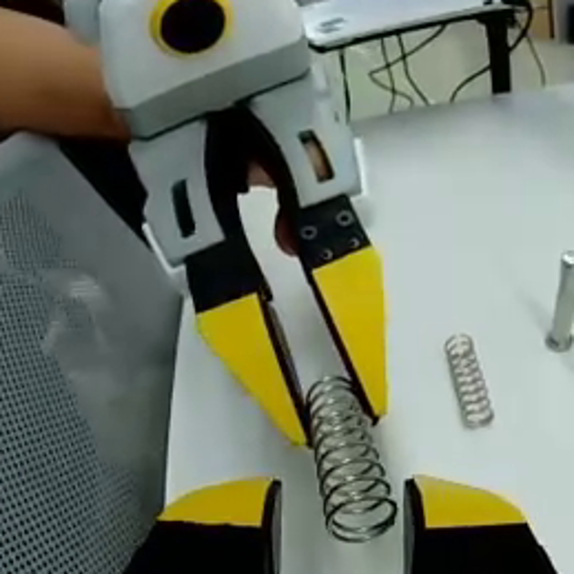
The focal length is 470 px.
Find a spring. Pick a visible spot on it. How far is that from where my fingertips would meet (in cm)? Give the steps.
Where the fingertips would meet: pixel (340, 492), depth: about 12.5 cm
Spring: pixel (360, 508), depth: about 10.5 cm
Ahead = object depth - fingertip depth = 10.5 - 12.5 = -2.0 cm
Right of the fingertips: about 0.4 cm
Down from the fingertips: about -0.6 cm
Total distance = sqrt(ahead^2 + right^2 + down^2) = sqrt((-2.0)^2 + 0.4^2 + (-0.6)^2) = 2.1 cm
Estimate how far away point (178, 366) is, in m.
0.283
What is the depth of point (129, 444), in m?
0.244
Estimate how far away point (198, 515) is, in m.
0.085
